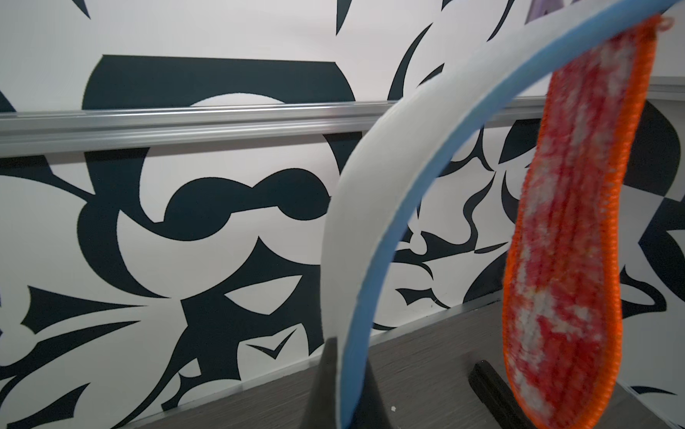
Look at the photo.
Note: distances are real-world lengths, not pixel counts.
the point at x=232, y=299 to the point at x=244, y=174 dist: 7in
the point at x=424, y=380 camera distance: 18in
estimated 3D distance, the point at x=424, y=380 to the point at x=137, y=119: 21in
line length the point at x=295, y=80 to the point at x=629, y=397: 27in
